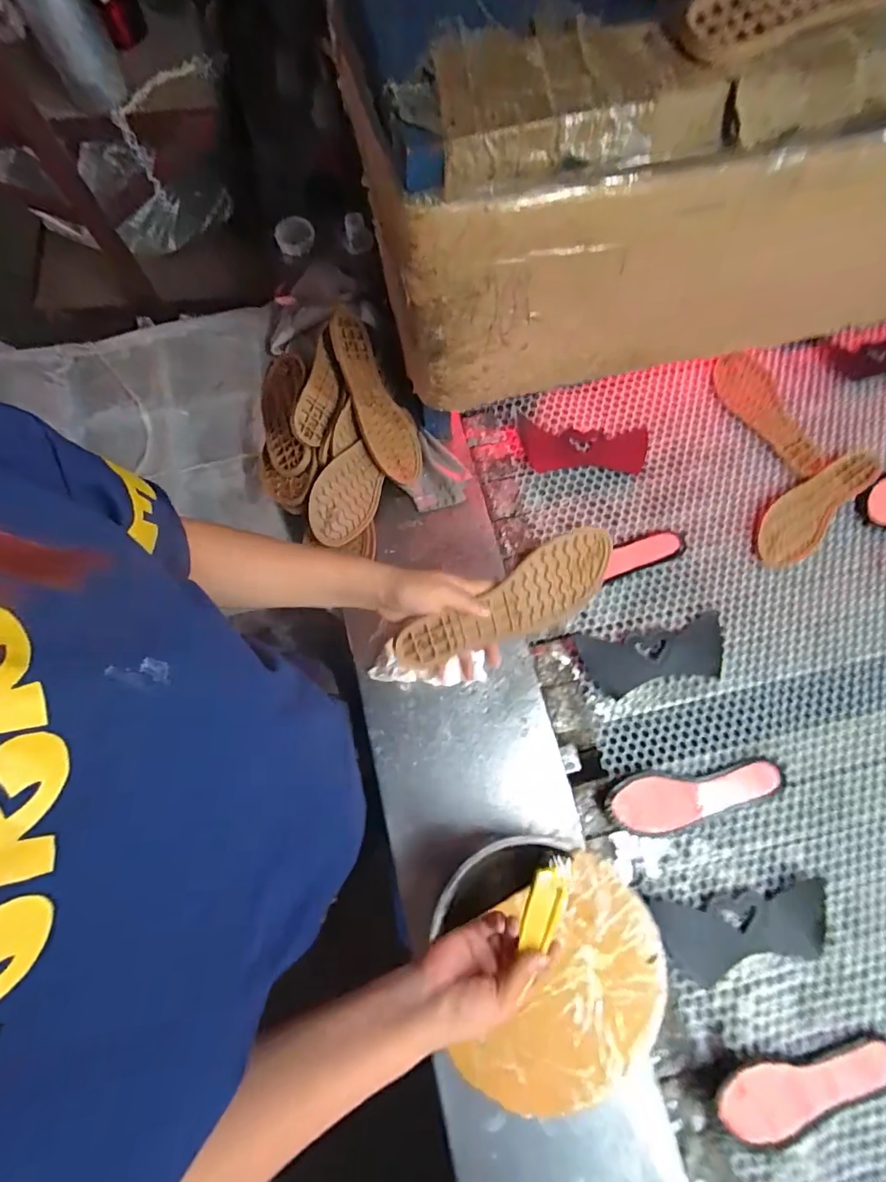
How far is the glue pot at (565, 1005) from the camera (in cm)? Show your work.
Opposite edges: (628, 884), (514, 1113)
Physical size ≈ 28.7 cm
Size in pixels = sqrt((628 - 514)^2 + (1113 - 884)^2) = 256 px
Focal length ≈ 480 px
Distance from the camera = focal length * physical size / size in pixels = 480 * 28.7 / 256 = 53.8 cm
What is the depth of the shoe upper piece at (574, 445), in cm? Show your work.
Opposite edges: (520, 442), (647, 455)
Physical size ≈ 20.5 cm
Size in pixels = sqrt((647 - 520)^2 + (455 - 442)^2) = 128 px
Distance from the camera = focal length * physical size / size in pixels = 480 * 20.5 / 128 = 76.9 cm
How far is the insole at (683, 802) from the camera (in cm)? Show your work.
Opposite edges: (606, 806), (781, 786)
Physical size ≈ 23.1 cm
Size in pixels = sqrt((781 - 606)^2 + (806 - 786)^2) = 176 px
Distance from the camera = focal length * physical size / size in pixels = 480 * 23.1 / 176 = 63.0 cm
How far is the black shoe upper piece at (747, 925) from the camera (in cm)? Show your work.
Opposite edges: (662, 941), (826, 922)
Physical size ≈ 20.3 cm
Size in pixels = sqrt((826 - 662)^2 + (941 - 922)^2) = 165 px
Distance from the camera = focal length * physical size / size in pixels = 480 * 20.3 / 165 = 59.1 cm
